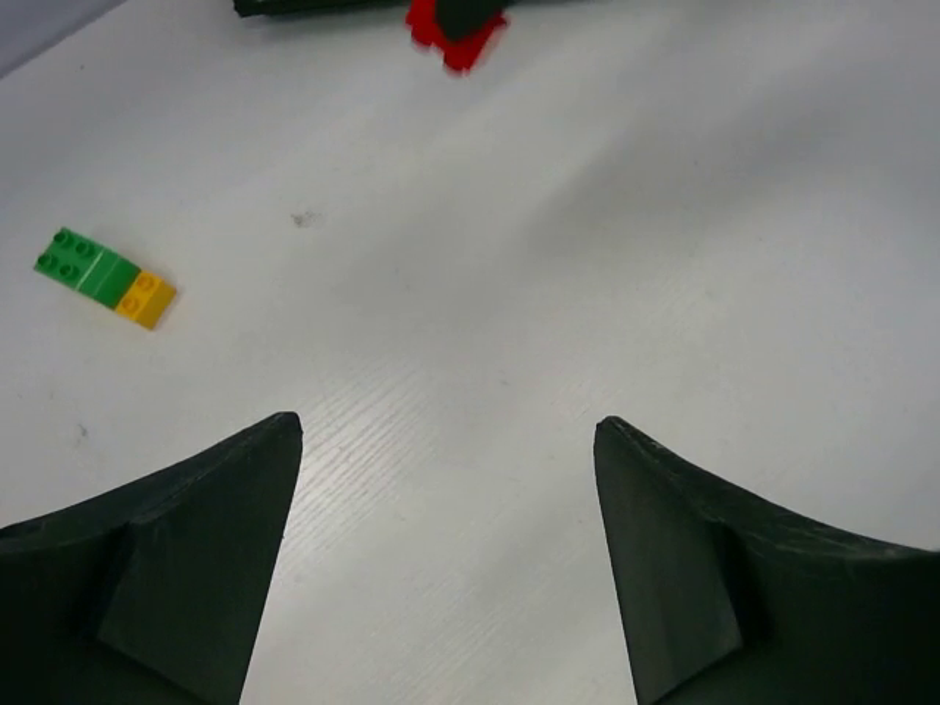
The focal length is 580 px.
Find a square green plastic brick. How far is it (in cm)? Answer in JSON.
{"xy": [74, 260], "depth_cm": 34.3}
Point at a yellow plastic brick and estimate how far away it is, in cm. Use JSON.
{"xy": [149, 297], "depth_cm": 35.7}
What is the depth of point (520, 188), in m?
0.39
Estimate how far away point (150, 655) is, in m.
0.08
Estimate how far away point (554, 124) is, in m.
0.41
